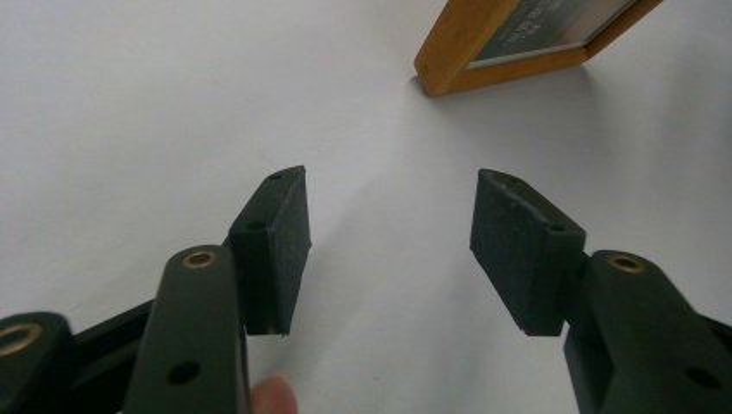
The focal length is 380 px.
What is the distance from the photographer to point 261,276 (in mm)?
78

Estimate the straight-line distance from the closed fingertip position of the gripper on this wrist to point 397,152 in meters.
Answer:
0.061

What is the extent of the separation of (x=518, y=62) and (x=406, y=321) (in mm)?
153

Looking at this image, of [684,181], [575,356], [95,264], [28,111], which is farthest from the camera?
[684,181]

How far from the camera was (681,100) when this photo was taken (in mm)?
232

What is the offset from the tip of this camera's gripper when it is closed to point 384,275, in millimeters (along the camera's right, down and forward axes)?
(2, 29, 27)

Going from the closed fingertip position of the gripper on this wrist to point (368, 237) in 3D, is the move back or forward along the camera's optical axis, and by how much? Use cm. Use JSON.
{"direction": "forward", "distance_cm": 3.3}

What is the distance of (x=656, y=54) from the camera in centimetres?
25.3

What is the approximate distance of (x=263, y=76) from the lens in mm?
171

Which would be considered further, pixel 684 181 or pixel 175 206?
pixel 684 181

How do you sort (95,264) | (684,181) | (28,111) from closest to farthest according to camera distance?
1. (95,264)
2. (28,111)
3. (684,181)

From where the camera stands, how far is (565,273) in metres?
0.077

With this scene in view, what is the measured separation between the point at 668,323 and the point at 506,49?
0.515 ft

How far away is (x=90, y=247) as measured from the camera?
4.66 inches

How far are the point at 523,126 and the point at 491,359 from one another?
0.120 metres

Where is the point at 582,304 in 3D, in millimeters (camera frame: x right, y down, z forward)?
(41, 19, 71)

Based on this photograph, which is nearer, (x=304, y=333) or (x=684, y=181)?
(x=304, y=333)

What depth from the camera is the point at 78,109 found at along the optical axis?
0.467 ft

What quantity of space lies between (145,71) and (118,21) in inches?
1.36

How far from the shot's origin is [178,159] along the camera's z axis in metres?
0.141

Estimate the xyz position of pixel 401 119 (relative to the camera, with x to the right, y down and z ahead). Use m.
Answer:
(0.016, -0.041, 0.176)

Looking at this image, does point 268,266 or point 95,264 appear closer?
point 268,266

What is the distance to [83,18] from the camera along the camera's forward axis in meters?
0.166

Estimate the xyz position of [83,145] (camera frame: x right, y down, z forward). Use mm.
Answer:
(-103, -22, 135)

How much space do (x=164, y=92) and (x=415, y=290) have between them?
0.425ft

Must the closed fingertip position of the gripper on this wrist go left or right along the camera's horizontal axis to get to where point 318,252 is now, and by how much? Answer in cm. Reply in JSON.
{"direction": "left", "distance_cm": 2.2}

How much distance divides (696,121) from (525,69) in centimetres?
11.7
